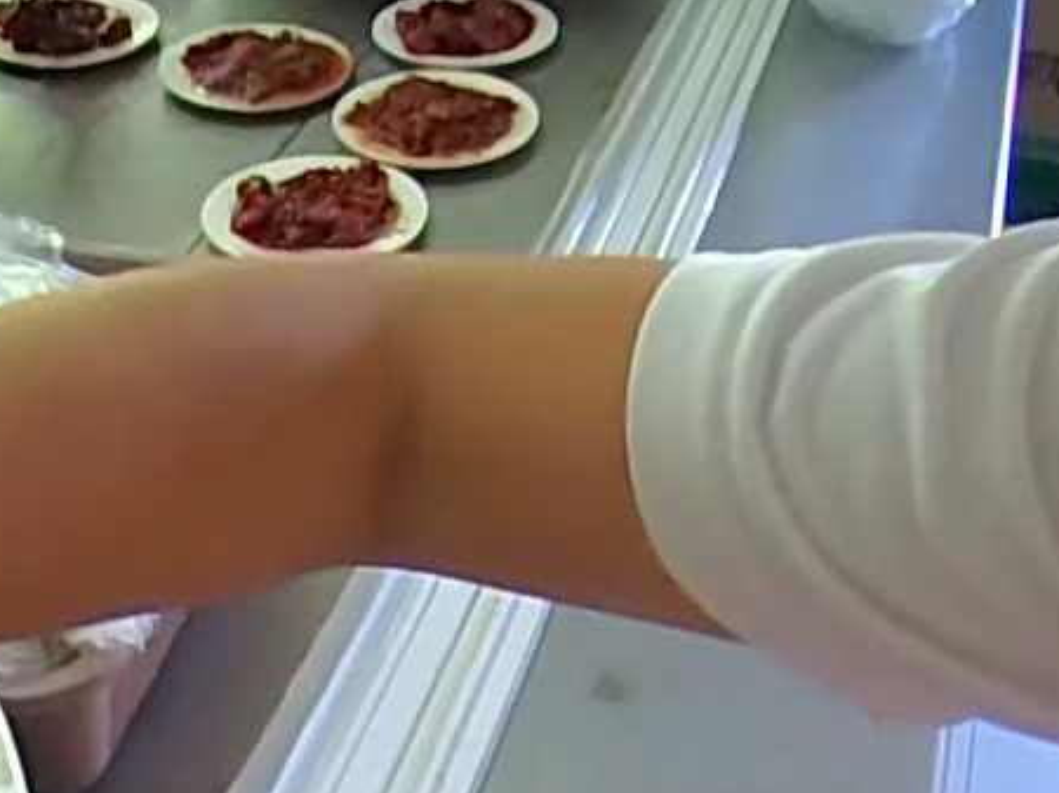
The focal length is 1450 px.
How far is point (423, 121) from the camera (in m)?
1.057
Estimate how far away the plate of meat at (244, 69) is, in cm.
113.1
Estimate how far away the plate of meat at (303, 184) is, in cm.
97.2
